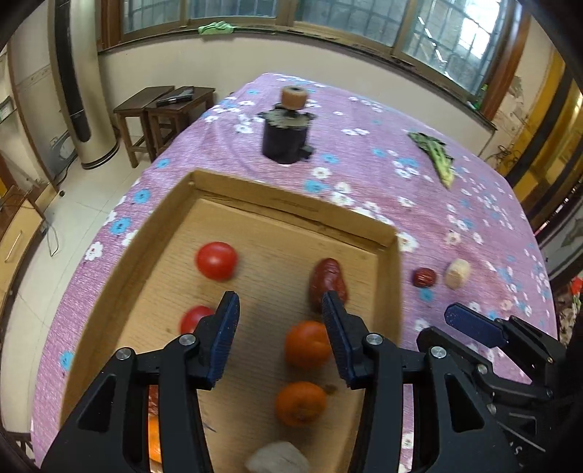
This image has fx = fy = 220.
Q: distance between the wrinkled dark red jujube at (x=326, y=280) and the round red tomato at (x=217, y=260)? Reply in plain English.
Measured in 3D, the distance from the wrinkled dark red jujube at (x=326, y=280) to the round red tomato at (x=217, y=260) is 0.082 m.
How much farther off is the purple flowered tablecloth at (x=383, y=109) than pixel (x=124, y=259)? Reply in plain English.
The depth gap between pixel (x=124, y=259) and the farther purple flowered tablecloth at (x=383, y=109) is 0.333 m.
How far away does the round red tomato at (x=217, y=260) sit from the point where this was shot? Reply in plain English.
The camera is separated from the round red tomato at (x=217, y=260) by 0.160 m.
what depth is the wrinkled dark red jujube at (x=326, y=280) at
Reply in plain English.
The distance between the lens and the wrinkled dark red jujube at (x=326, y=280) is 0.162 m.
Does the camera see the green leafy vegetable at (x=435, y=155) from a shorter distance than the shallow brown cardboard box at (x=292, y=215)?
No.
camera to pixel (x=255, y=234) distance pls
Reply in plain English.
Measured from the camera, pixel (x=255, y=234) is 0.206 m away.
What is the direct line distance between the purple flowered tablecloth at (x=383, y=109) and pixel (x=407, y=359)? Reply in plain English.
The segment joining the purple flowered tablecloth at (x=383, y=109) and pixel (x=407, y=359) has a length of 0.596 m.
